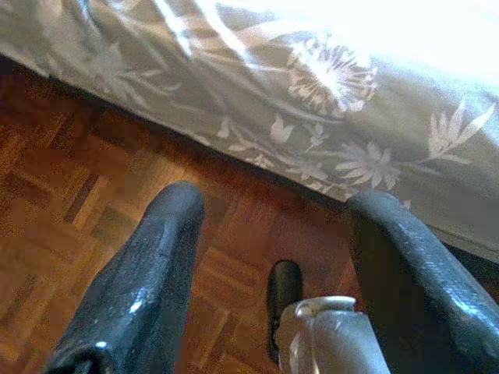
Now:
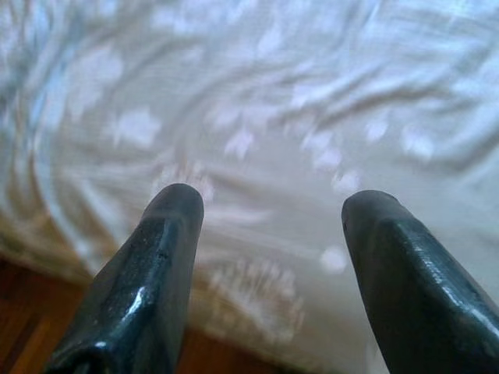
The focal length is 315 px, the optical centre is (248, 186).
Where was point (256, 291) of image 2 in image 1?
[334, 62]
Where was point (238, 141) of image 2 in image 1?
out of view
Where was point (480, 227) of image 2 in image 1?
out of view
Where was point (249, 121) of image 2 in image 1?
out of view
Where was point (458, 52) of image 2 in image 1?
out of view
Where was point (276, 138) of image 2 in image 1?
out of view
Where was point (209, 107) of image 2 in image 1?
out of view
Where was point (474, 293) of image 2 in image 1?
on the gripper
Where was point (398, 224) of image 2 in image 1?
on the gripper
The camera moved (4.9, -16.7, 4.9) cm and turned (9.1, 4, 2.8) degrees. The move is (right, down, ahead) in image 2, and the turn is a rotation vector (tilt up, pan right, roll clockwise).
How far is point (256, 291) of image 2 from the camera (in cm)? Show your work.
Same point in image 1: (334, 62)
Lens distortion: small
With the camera's turn undone = (334, 62) rotated by (-9.1, -4, -2.8) degrees = (303, 115)
Shift in y = 115 − 291 = -176 px
Pixels from centre = 115 − 186 = -71 px
Depth = (focal length × move down − pixels from centre × move ahead) ÷ shift = (315 × (-16.7) − (-71) × 4.9) ÷ (-176) = (-5260.5 − (-347.9)) ÷ (-176) = -4912.6 ÷ (-176) = 27.9 cm
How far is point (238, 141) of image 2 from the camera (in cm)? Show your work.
Same point in image 1: out of view, so can't triangulate
Estimated depth ≈ 31.2 cm
